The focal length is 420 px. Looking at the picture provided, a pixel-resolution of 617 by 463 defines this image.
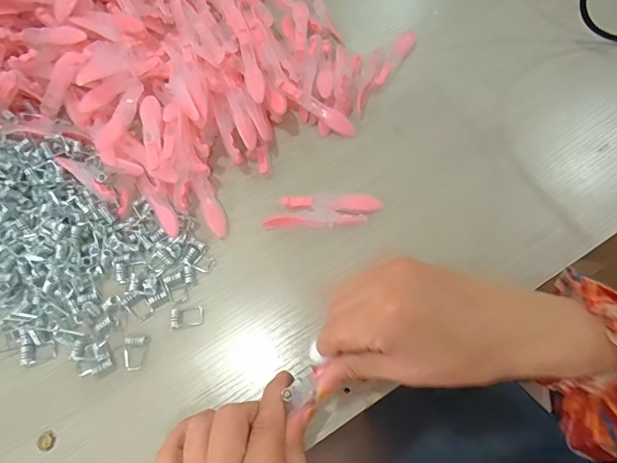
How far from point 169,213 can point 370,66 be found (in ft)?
0.716

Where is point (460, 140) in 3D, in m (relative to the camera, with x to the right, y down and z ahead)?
(0.129, -0.077, 0.352)

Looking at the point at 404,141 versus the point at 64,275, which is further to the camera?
the point at 404,141

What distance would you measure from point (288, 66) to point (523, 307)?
271 millimetres

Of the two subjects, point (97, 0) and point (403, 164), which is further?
point (97, 0)

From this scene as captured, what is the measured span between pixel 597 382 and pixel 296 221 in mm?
215

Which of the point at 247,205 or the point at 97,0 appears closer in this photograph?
the point at 247,205

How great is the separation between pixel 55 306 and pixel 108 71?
7.71 inches

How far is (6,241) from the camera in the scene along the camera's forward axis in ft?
1.098

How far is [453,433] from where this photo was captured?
1.386 feet

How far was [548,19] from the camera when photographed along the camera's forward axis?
1.290ft

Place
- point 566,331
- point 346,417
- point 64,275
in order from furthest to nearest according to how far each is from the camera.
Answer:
point 64,275 → point 346,417 → point 566,331

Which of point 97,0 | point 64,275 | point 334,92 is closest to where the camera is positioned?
point 64,275

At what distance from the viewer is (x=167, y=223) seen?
325 mm

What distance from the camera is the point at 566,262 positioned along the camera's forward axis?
0.292 m

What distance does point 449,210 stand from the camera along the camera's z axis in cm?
33.5

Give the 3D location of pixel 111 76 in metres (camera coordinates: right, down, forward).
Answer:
(-0.164, -0.129, 0.363)

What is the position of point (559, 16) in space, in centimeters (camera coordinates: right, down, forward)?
(23.7, -20.2, 39.0)

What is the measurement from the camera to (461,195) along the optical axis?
33.9 cm

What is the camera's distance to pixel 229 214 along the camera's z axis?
342 millimetres

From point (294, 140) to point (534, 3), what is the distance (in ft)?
0.889

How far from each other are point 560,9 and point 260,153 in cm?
31.5

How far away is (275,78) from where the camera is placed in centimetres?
36.9
